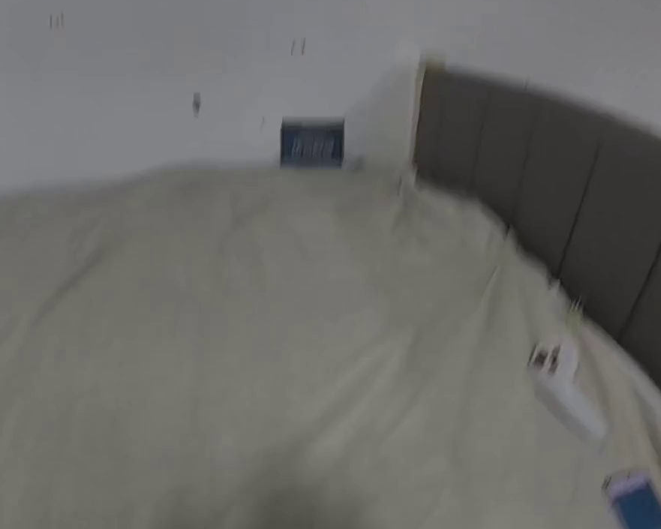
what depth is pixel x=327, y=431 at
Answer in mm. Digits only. 362
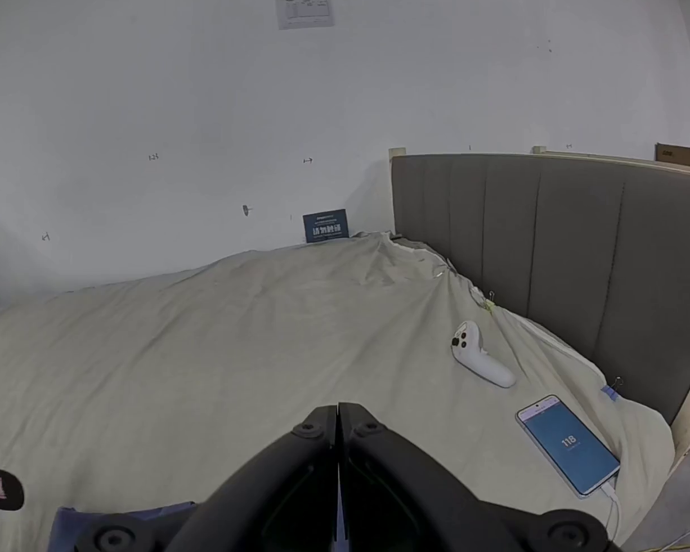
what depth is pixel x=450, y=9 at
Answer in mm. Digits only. 1072
